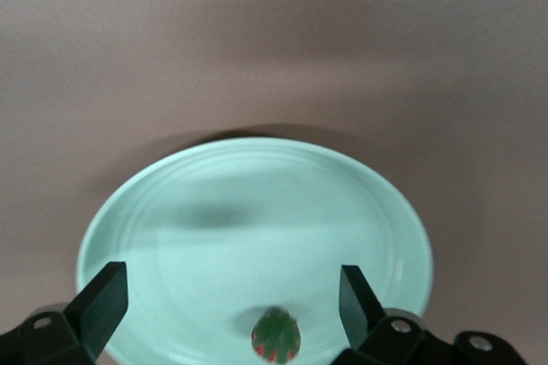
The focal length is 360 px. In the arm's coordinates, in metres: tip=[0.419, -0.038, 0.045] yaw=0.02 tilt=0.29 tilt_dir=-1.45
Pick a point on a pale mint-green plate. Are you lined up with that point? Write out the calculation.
Pale mint-green plate: at (233, 228)
Spot straight below the gripper: (236, 223)
Gap right in the image ~ -0.001 m
Gap up in the image ~ -0.004 m
Image right, in the arm's axes = (cos(yaw), sin(yaw)) = (cos(0.02), sin(0.02)) = (1.000, 0.020)
Image up, in the arm's axes = (-sin(yaw), cos(yaw)) = (-0.020, 1.000)
Move = gap right * image right + gap up * image up = -0.001 * (1.000, 0.020) + (-0.004) * (-0.020, 1.000) = (-0.001, -0.004) m
Goal = tip + move = (0.419, -0.038) + (-0.001, -0.004) = (0.418, -0.042) m
Distance to move = sqrt((-0.001)**2 + (-0.004)**2) = 0.004 m
Lined up (within 0.02 m)? 0.004 < 0.02, so yes
